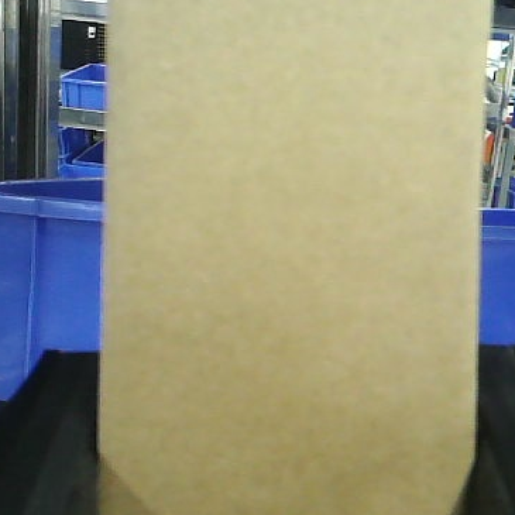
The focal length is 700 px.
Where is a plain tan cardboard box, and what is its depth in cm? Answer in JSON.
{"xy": [299, 28], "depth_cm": 8.4}
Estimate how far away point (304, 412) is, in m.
0.086
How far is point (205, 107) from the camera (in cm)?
8.5
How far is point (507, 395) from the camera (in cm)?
9.3
